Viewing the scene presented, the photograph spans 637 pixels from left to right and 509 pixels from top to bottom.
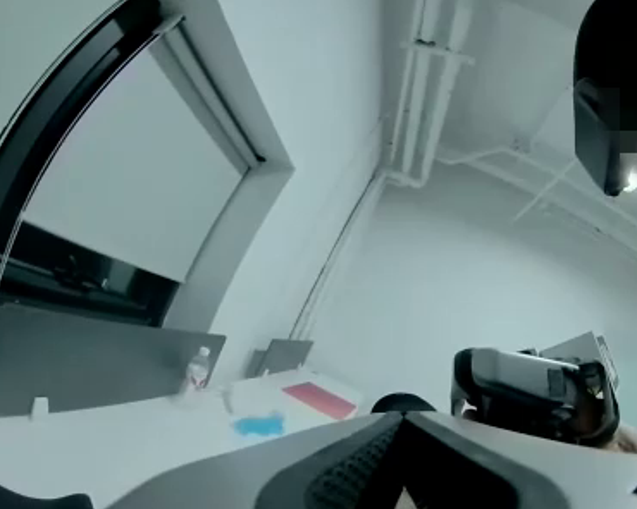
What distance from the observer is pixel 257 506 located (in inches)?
1.74

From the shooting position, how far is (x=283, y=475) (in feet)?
0.186

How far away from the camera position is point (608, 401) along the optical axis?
9.5 centimetres

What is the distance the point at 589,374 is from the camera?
11.6 centimetres

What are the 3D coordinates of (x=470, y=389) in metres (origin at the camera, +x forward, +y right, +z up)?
(0.127, 0.091, -0.084)

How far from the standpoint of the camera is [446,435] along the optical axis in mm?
70

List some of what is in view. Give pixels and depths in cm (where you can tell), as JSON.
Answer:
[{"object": "pink sheet", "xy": [315, 399]}, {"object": "bottle", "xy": [200, 365]}, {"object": "blue scrap", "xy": [259, 427], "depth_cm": 72.0}]

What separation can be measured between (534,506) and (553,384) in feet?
0.497

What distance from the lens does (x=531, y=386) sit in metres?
0.116

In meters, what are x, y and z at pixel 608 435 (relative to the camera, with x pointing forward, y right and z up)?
(0.087, 0.214, -0.140)

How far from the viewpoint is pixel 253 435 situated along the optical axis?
2.167 feet

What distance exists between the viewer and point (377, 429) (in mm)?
84
